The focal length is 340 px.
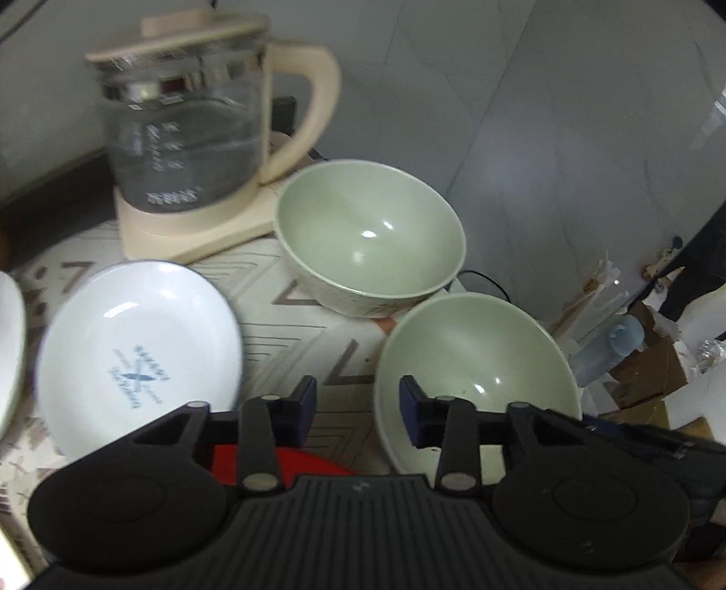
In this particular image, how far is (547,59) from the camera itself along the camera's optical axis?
20.52 inches

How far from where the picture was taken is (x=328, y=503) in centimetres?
5.3

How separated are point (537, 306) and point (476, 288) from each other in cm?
19.7

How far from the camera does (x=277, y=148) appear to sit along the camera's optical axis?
34.1 centimetres

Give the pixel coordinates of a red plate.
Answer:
(282, 459)

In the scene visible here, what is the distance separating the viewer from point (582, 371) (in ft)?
1.89

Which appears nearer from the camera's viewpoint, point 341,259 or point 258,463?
point 258,463

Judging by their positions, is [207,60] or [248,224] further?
[248,224]

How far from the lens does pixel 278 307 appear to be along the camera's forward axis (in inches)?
10.85

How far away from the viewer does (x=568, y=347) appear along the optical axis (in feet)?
2.07

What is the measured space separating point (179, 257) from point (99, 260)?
99 mm

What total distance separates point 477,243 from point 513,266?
13.4 centimetres

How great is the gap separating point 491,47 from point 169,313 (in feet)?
2.52

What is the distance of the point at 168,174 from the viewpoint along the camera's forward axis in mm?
209

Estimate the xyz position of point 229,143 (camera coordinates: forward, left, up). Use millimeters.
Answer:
(226, 100, 122)

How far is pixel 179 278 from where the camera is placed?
23.8 centimetres

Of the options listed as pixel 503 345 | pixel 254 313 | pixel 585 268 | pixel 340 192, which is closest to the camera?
pixel 503 345

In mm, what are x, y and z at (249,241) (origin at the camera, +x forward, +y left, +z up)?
(307, 104, 58)
